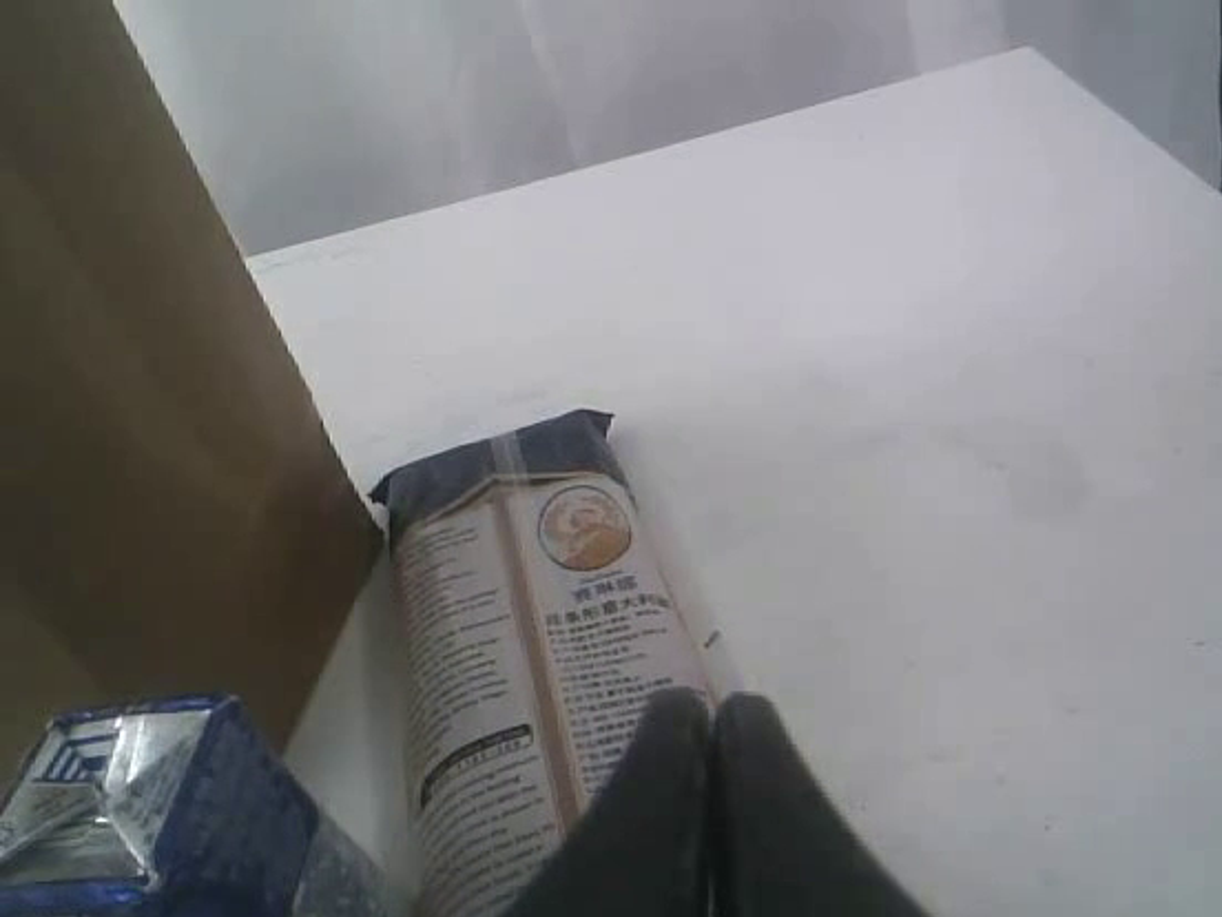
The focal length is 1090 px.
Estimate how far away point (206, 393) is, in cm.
32.6
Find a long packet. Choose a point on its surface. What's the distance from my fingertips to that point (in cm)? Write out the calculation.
Where the fingertips would meet: pixel (701, 773), depth ~ 12.0 cm
Long packet: pixel (496, 720), depth ~ 30.4 cm
Forward = object depth - fingertip depth = 30.4 - 12.0 = 18.4 cm
Right of the fingertips ~ -5.8 cm
Down from the fingertips ~ 3.4 cm
Straight-line distance = sqrt(forward**2 + right**2 + down**2) = sqrt(18.4**2 + (-5.8)**2 + 3.4**2) = 19.6 cm
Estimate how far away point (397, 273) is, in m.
0.638
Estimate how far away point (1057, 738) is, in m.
0.293
